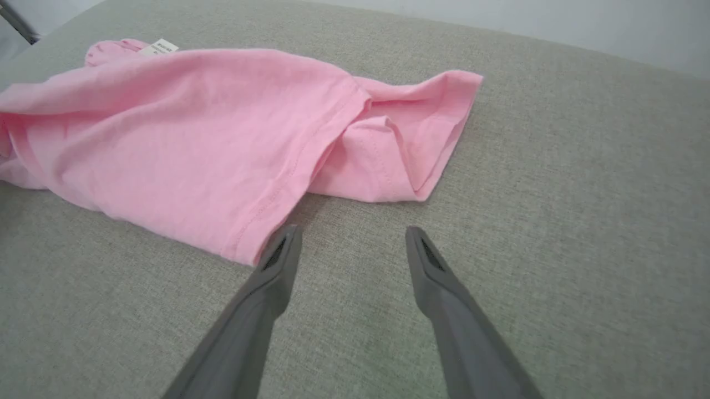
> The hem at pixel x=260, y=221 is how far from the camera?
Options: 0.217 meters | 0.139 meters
0.139 meters
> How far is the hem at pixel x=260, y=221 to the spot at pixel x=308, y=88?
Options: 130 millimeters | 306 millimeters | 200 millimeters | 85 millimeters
85 millimeters
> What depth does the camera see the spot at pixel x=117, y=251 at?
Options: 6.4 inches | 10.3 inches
6.4 inches
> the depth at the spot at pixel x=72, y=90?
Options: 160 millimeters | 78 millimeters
160 millimeters
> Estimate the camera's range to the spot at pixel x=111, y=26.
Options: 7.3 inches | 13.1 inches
13.1 inches
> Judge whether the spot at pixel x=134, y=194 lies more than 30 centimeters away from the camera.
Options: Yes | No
No
